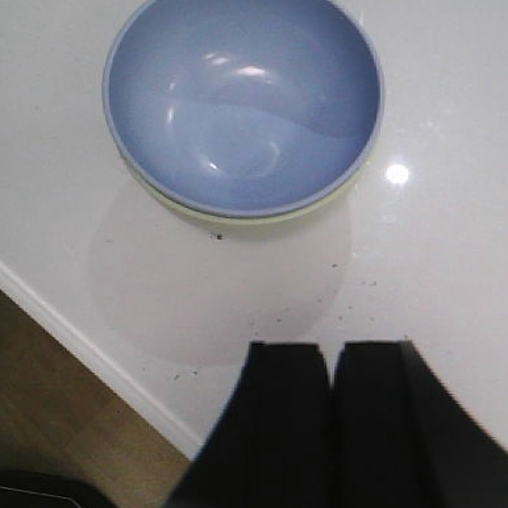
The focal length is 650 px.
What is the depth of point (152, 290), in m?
0.341
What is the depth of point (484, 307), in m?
0.344
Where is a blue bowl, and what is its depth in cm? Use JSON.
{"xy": [242, 80], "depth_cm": 37.1}
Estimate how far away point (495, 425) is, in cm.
31.6
